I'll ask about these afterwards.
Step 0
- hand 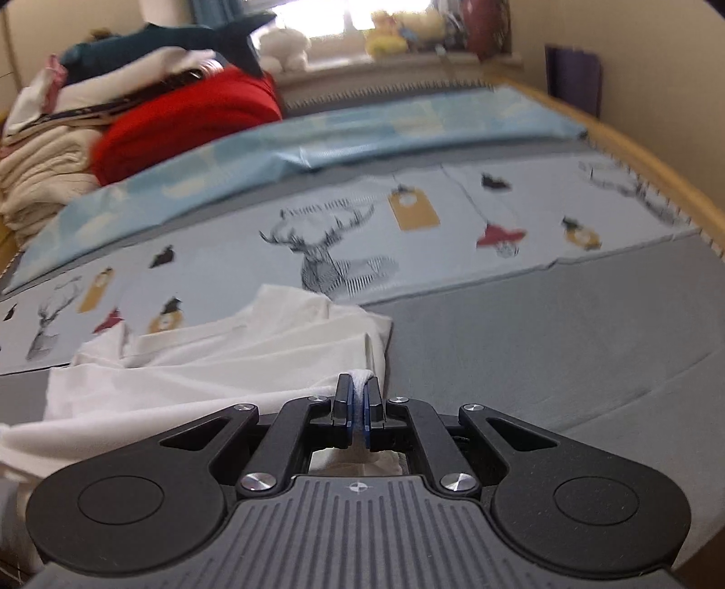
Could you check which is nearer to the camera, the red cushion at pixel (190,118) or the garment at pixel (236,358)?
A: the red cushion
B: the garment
B
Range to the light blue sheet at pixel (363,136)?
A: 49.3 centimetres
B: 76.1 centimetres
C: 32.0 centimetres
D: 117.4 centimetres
B
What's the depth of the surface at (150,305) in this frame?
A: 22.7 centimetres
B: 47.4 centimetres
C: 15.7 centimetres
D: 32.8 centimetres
B
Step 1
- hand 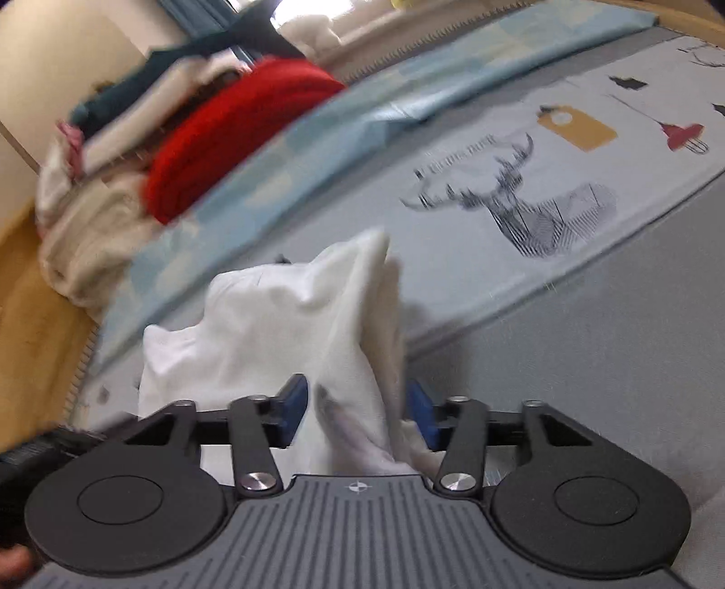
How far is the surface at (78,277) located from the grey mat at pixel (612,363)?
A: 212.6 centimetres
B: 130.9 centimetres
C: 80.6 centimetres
B
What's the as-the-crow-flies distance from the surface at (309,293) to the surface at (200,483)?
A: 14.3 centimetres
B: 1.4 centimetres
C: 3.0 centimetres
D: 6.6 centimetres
A
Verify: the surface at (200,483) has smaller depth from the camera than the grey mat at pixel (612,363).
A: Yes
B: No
A
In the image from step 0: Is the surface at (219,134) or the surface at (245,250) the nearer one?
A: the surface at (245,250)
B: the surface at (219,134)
A
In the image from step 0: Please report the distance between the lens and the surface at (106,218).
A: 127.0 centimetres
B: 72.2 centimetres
B
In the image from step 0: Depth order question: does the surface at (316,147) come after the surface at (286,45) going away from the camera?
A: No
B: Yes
A
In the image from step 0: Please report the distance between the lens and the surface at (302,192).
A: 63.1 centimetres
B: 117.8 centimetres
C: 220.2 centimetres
A
